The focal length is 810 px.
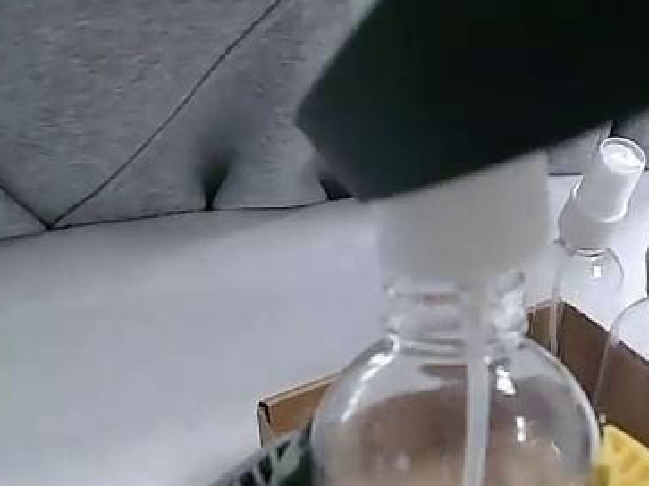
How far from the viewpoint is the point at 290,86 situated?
1.348ft

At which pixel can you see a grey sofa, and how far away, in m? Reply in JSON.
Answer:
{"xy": [56, 83], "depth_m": 0.374}

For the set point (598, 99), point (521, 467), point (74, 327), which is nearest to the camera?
point (598, 99)

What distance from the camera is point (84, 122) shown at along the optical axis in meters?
0.401

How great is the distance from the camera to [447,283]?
100 millimetres

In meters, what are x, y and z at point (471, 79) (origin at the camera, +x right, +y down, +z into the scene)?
(0.013, -0.015, 0.071)

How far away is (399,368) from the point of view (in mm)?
108

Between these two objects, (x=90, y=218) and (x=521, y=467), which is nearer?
(x=521, y=467)

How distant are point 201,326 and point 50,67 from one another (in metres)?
0.151

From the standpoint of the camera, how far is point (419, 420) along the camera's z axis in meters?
0.105

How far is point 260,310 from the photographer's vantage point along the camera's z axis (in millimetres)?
452

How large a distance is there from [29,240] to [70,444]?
17.4 centimetres

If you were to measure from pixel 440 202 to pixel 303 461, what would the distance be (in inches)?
1.95

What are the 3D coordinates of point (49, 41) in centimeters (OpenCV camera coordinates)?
(-11.2, -8.3, 35.3)

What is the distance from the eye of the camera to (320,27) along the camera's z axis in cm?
37.3

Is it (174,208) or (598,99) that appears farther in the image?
(174,208)

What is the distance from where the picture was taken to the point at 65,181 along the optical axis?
17.34 inches

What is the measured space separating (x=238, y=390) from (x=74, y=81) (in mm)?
160
